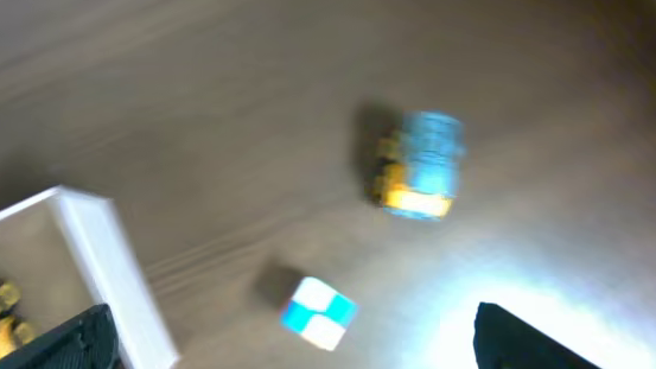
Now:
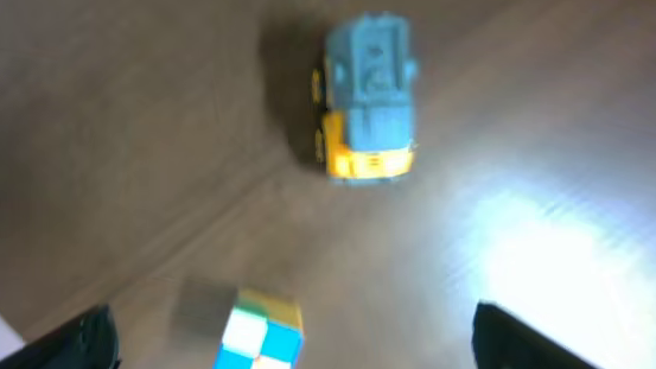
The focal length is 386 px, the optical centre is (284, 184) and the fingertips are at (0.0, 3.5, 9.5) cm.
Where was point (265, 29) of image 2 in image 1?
[359, 108]
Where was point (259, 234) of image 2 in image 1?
[326, 238]
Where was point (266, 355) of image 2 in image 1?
[327, 316]
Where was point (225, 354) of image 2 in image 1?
[293, 306]
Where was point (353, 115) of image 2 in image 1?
[414, 165]
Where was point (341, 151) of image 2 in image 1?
[399, 188]
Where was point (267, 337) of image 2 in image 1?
[331, 303]
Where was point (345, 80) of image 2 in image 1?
[408, 143]
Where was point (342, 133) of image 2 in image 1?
[403, 176]
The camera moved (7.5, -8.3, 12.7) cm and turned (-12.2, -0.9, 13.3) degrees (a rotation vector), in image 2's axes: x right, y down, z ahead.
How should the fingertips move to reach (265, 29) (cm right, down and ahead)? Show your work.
Match in image 1: (359, 108)
Lens distortion: small
Corrected for the turn = (359, 108) rotated by (12.2, 0.9, -13.3) degrees = (340, 0)
Shift in x = 340 - 265 = 75 px
Pixels from centre = 340 - 284 = 56 px
Depth = (focal length * move right - pixels from centre * move ahead) / shift = (386 * 7.5 - 56 * 12.7) / 75 = (2895 - 711.2) / 75 = 2183.8 / 75 = 29.1 cm
Right of the camera = (x - centre x) * depth / focal length = (265 - 284) * 29.1 / 386 = -1.4 cm
Down from the camera = (y - centre y) * depth / focal length = (29 - 184) * 29.1 / 386 = -11.7 cm
Offset = (right, down, depth) - fingertips = (-1.4, -11.7, 29.1) - (0.0, 3.5, 9.5) = (-1.4, -15.2, 19.6) cm
Would closing now pinch that exact spot? no
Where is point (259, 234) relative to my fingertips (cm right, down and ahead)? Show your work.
Match in image 1: (326, 238)
Lens distortion: small
Corrected for the turn = (326, 238) rotated by (12.2, 0.9, -13.3) degrees = (334, 144)
Shift in y = 144 - 234 = -90 px
Pixels from centre = 144 - 184 = -40 px
Depth = (focal length * move down - pixels from centre * move ahead) / shift = (386 * (-8.3) - (-40) * 12.7) / (-90) = (-3203.8 - (-508)) / (-90) = -2695.8 / (-90) = 30.0 cm
Right of the camera = (x - centre x) * depth / focal length = (259 - 284) * 30.0 / 386 = -1.9 cm
Down from the camera = (y - centre y) * depth / focal length = (234 - 184) * 30.0 / 386 = 3.9 cm
Offset = (right, down, depth) - fingertips = (-1.9, 3.9, 30.0) - (0.0, 3.5, 9.5) = (-1.9, 0.4, 20.5) cm
Would closing now pinch that exact spot? no
